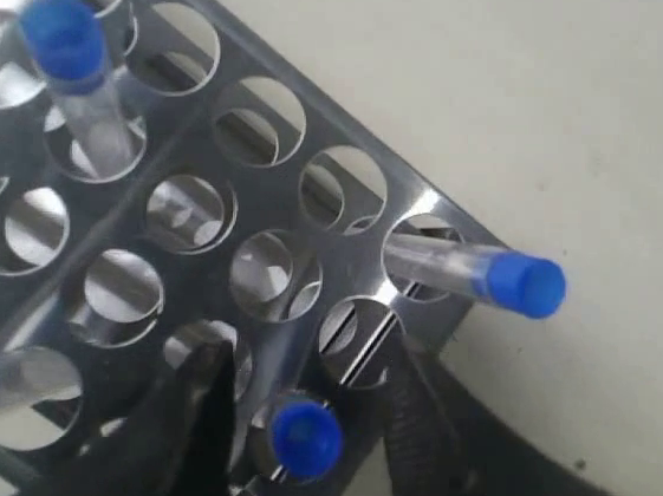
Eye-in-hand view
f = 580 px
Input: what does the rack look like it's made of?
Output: shiny metal
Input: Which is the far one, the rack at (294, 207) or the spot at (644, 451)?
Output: The spot at (644, 451).
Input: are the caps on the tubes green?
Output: no, they're blue
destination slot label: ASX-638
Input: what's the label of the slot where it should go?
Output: ASX-638
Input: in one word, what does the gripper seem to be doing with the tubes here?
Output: sorting
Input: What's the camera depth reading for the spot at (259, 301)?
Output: 5.5 inches.
